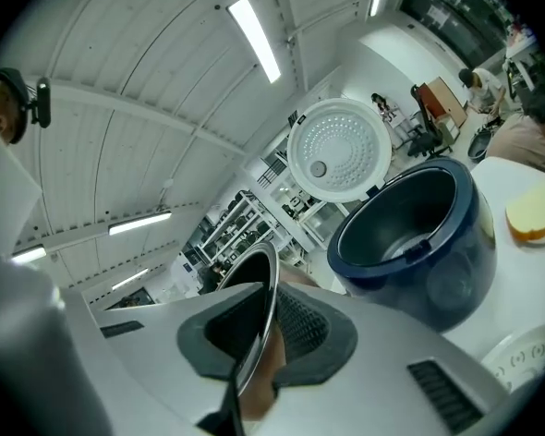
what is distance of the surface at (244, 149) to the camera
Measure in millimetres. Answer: About 3070 mm
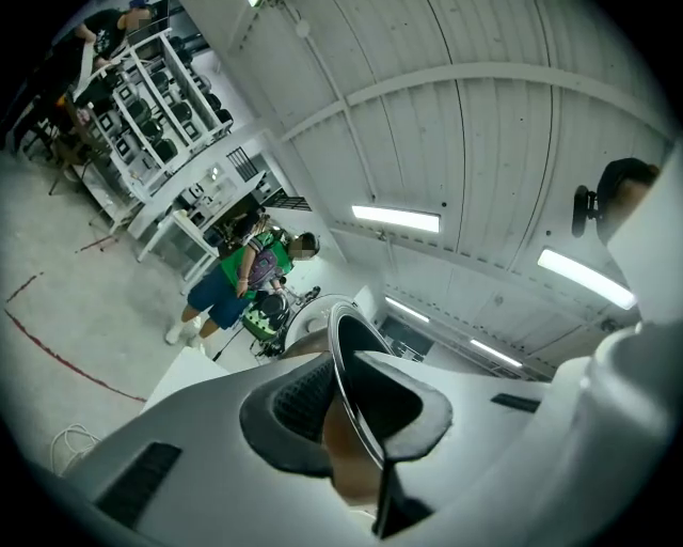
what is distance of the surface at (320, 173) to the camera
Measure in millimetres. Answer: About 2636 mm
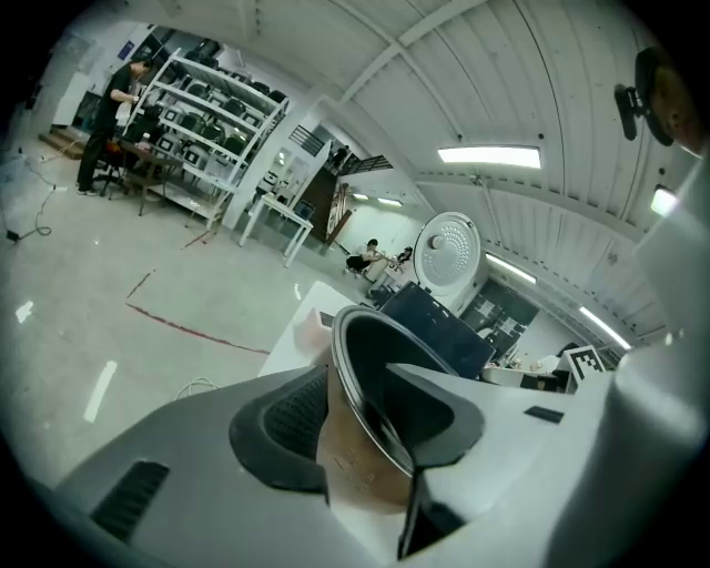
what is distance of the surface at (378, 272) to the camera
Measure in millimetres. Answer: About 4085 mm
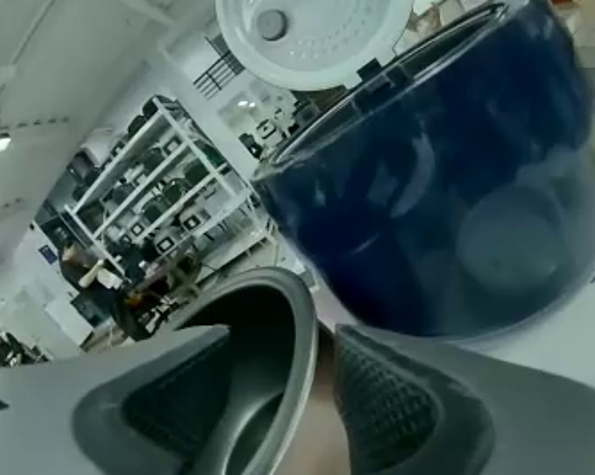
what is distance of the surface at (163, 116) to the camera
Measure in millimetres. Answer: About 2376 mm
